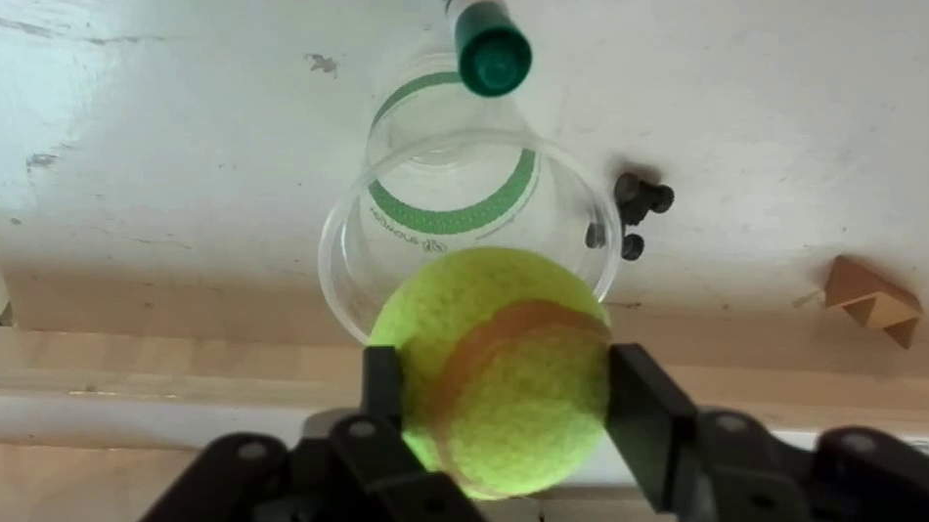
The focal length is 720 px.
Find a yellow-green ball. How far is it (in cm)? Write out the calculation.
Location: (491, 321)
Endpoints: (458, 251), (546, 487)
Apparent size = √((546 - 458)² + (487 - 251)²) = 252 px
True size ≈ 5.9 cm
Depth = focal length · true size / apparent size = 720 · 5.9 / 252 = 16.9 cm
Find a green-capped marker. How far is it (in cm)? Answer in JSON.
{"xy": [491, 42], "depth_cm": 17.1}
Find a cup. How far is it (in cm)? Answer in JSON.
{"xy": [464, 184], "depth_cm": 32.8}
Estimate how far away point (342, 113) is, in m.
0.308
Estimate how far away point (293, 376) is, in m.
0.375
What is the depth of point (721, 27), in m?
0.287
